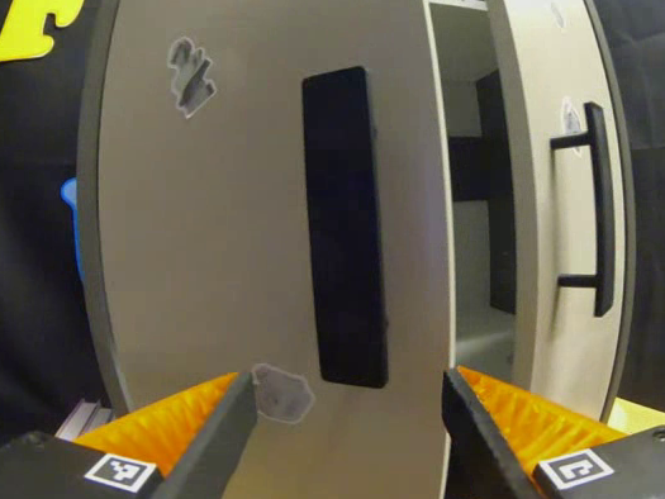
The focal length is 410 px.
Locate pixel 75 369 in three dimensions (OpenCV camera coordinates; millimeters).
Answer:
(-563, 328, 736)

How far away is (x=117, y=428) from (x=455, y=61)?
23.99 inches

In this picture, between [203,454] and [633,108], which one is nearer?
[203,454]

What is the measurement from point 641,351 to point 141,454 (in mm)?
1545

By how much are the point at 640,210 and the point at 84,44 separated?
169.4 cm

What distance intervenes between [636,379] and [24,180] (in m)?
1.904

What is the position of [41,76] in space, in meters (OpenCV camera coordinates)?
(-0.640, -0.383, 0.629)

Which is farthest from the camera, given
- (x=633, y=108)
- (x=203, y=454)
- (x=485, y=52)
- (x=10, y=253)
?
(x=633, y=108)

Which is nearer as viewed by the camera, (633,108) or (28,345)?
(28,345)

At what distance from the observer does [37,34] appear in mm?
601

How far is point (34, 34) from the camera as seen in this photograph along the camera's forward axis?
23.54 inches

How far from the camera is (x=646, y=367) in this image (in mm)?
1058

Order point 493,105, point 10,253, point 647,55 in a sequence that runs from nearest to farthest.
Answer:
point 493,105
point 10,253
point 647,55

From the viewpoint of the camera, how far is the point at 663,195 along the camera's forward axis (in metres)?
0.984

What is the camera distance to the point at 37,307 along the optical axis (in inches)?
27.15

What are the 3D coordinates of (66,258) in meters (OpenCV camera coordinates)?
(-0.550, 0.047, 0.715)

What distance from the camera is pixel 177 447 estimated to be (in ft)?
0.327

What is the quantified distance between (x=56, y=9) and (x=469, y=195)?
1.002m

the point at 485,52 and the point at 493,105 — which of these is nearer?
the point at 485,52

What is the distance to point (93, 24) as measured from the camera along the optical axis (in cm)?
66.0

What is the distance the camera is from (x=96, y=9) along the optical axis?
65.5 centimetres

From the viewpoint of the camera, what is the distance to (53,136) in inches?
26.35

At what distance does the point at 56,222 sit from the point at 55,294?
172 millimetres
